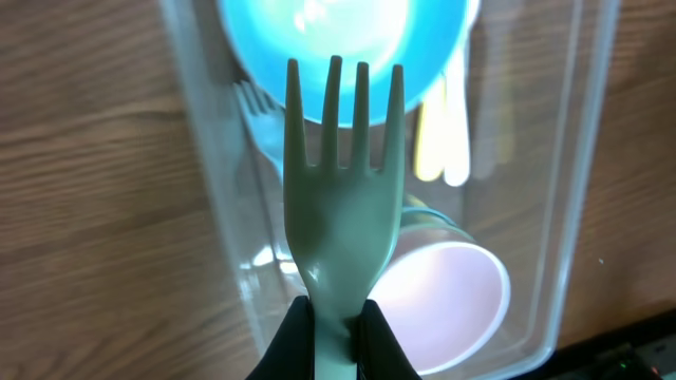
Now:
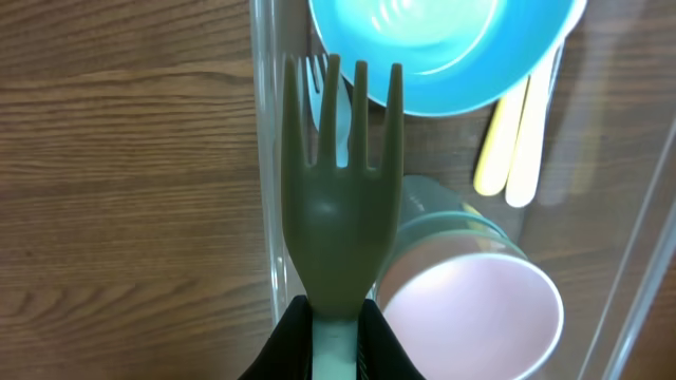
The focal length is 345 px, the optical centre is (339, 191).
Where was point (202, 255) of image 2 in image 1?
[168, 294]
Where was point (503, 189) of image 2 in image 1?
[442, 171]
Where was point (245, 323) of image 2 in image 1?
[226, 349]
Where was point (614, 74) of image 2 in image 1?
[513, 55]
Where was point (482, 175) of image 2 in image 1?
[420, 163]
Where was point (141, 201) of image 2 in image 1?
[90, 254]
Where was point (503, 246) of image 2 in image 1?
[451, 233]
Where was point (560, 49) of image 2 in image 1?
[467, 40]
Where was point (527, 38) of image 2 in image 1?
[436, 41]
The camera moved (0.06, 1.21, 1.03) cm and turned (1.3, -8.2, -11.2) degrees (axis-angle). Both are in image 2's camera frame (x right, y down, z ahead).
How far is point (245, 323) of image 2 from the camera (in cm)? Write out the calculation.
In image 1: (226, 349)
Lens distortion: small
With the camera's turn undone = (226, 349) rotated by (-1.3, 8.2, 11.2) degrees = (250, 332)
Disparity in y = 332 − 323 = 9 px, too small to triangulate
Estimated depth ≈ 29.6 cm
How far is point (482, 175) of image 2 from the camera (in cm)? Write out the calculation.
In image 1: (420, 163)
Lens distortion: small
With the camera's turn undone = (420, 163) rotated by (-1.3, 8.2, 11.2) degrees = (477, 192)
Disparity in y = 192 − 175 = 17 px
Pixels from centre = 192 − 191 = 1 px
Depth = (focal length × move down − pixels from centre × move ahead) / disparity = (345 × 1.21 − 1 × 1.03) / 17 = (417.45 − 1.03) / 17 = 416.42 / 17 = 24.5 cm
